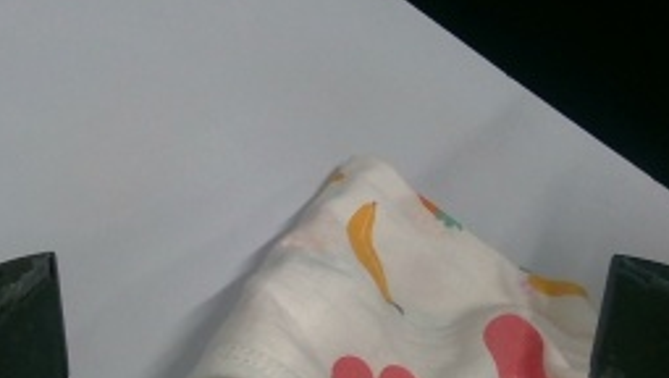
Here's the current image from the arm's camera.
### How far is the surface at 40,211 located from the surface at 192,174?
Roughly 58 millimeters

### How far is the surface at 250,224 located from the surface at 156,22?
Roughly 130 millimeters

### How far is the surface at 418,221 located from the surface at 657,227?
Roughly 205 millimeters

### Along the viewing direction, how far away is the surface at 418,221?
Roughly 241 millimeters

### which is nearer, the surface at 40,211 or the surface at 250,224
The surface at 40,211

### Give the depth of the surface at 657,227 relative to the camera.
Roughly 367 millimeters

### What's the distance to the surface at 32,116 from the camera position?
Roughly 196 millimeters

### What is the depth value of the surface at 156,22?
Roughly 278 millimeters

